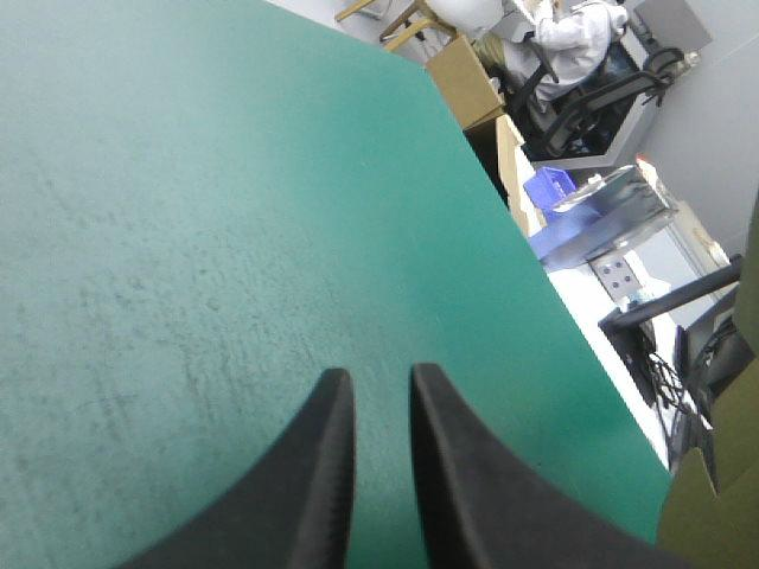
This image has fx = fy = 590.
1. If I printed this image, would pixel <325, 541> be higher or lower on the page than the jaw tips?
lower
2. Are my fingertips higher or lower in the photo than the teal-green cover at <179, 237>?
lower
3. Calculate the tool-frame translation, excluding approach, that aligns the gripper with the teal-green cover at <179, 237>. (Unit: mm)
left by 130, down by 57
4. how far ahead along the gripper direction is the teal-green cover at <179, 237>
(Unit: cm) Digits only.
27
